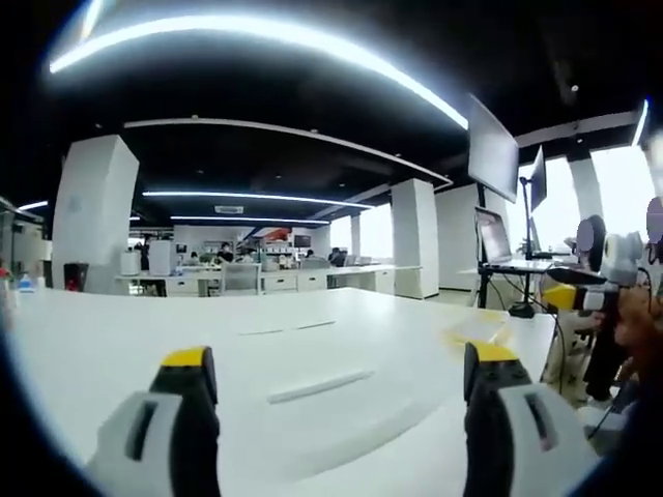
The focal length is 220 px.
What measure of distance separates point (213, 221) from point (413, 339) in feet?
20.114

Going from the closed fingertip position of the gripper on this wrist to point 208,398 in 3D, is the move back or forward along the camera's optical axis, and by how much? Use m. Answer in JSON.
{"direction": "back", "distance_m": 0.062}

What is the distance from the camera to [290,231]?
18.235ft

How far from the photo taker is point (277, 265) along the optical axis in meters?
3.234

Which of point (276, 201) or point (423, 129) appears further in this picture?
point (276, 201)

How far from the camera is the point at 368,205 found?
586.6 cm

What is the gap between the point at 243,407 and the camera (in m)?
0.212

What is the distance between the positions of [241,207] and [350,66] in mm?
4593

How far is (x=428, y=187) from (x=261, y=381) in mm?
4852

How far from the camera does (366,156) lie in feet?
11.531

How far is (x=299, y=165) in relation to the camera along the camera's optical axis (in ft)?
12.003

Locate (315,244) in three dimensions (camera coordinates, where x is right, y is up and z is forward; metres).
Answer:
(-0.504, 0.098, 5.718)

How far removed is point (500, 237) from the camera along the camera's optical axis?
0.781m

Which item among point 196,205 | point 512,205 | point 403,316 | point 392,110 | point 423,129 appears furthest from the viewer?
point 196,205

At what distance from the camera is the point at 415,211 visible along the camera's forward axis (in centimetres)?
412.2

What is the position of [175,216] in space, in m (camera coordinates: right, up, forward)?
(-4.425, 0.881, 4.852)

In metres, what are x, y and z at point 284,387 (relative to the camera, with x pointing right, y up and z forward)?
(-0.076, -0.210, 0.275)

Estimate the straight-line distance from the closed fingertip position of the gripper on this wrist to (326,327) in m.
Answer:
0.482

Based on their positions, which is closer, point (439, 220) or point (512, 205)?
point (512, 205)

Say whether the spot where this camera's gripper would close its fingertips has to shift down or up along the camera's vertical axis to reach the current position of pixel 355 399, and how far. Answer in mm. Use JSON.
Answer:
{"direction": "down", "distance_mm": 156}

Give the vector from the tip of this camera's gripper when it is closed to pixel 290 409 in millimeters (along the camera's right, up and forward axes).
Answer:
(-54, -157, 97)

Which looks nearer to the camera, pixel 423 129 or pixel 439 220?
pixel 423 129

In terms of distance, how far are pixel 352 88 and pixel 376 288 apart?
2.634 meters

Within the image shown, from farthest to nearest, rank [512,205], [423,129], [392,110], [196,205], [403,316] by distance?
[196,205] → [512,205] → [423,129] → [392,110] → [403,316]

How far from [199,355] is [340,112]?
291.6 centimetres

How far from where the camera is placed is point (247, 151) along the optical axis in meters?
2.997

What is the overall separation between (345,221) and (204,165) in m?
4.033
